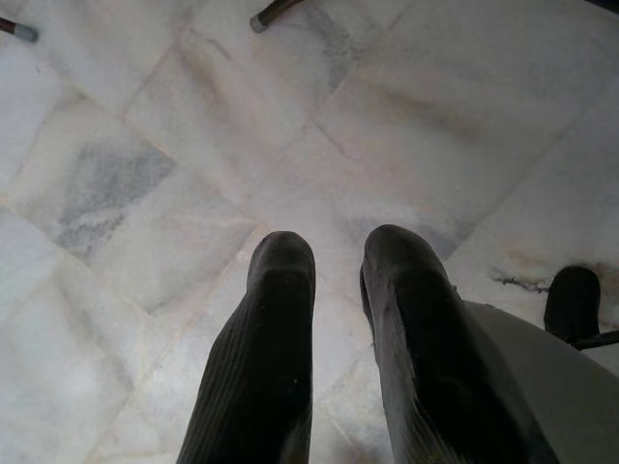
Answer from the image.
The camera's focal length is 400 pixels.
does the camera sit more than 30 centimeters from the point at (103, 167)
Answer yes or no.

Yes.

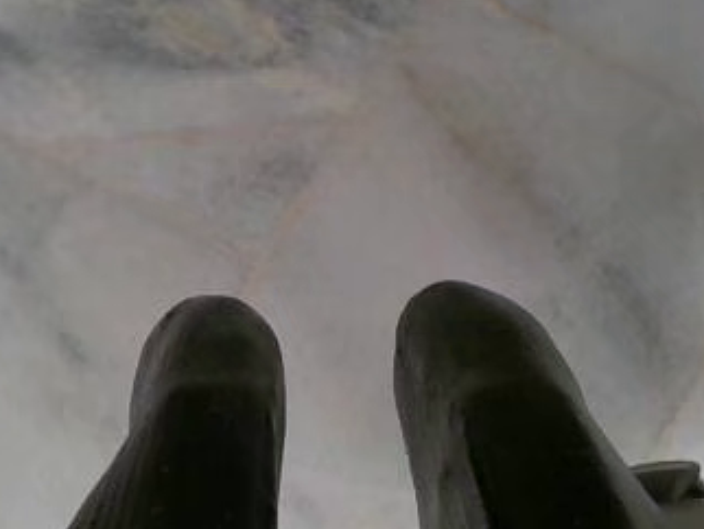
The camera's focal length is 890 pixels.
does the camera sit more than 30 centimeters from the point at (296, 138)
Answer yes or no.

Yes.

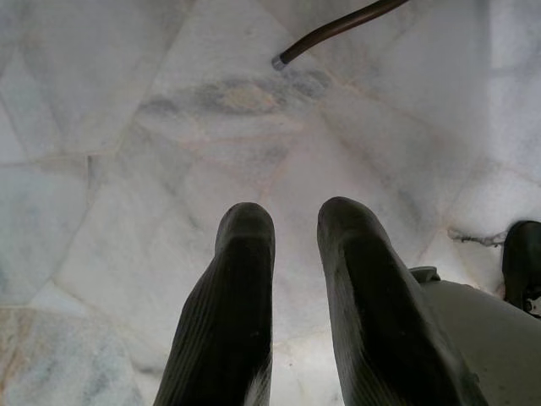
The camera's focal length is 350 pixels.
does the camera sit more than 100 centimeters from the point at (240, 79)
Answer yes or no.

No.

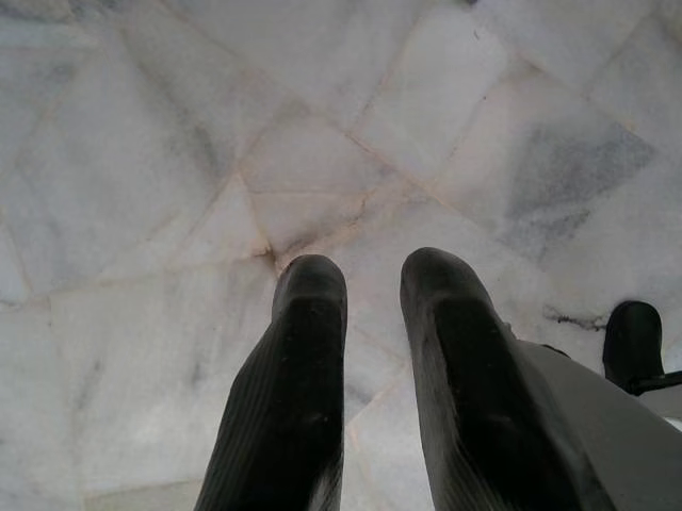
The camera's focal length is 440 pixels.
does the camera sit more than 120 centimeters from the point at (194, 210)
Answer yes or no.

No.

